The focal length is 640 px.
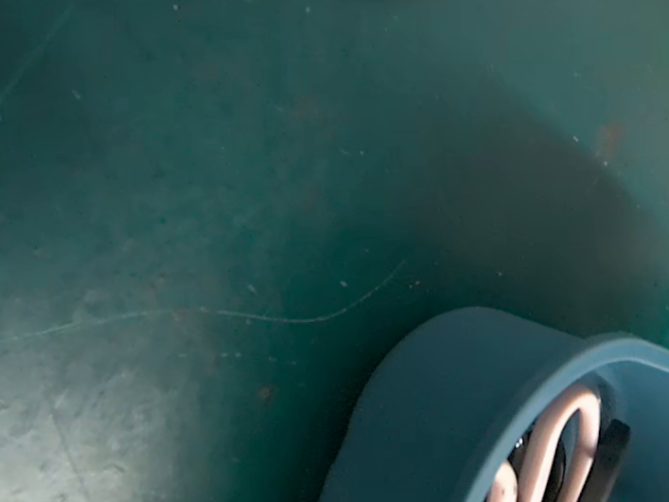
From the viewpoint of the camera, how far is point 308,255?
0.584ft

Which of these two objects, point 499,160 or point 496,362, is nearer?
point 496,362

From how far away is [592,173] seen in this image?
0.227 metres

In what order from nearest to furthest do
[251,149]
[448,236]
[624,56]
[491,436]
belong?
[491,436]
[251,149]
[448,236]
[624,56]

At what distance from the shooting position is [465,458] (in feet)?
0.454

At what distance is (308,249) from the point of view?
178 mm

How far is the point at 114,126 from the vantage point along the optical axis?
0.149 meters

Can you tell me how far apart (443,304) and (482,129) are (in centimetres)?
5.5

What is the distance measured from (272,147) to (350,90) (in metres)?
0.026

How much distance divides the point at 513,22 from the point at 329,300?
100 millimetres

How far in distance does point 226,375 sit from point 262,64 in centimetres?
7.4

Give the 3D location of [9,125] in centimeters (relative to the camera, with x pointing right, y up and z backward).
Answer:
(-6.2, 2.4, -14.1)

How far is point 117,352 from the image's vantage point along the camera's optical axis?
161mm

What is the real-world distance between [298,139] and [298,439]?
79 millimetres

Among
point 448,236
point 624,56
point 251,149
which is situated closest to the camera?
point 251,149

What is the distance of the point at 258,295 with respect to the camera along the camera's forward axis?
0.174 meters

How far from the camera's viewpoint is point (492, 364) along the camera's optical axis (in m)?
0.155

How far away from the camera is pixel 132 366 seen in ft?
0.537

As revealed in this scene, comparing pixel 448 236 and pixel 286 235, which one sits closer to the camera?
pixel 286 235

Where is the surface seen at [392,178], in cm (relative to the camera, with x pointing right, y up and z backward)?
(1.8, 2.0, -18.6)

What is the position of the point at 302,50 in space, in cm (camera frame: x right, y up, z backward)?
(-0.7, 4.8, -16.4)

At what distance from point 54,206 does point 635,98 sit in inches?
7.84

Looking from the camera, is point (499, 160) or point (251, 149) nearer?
point (251, 149)
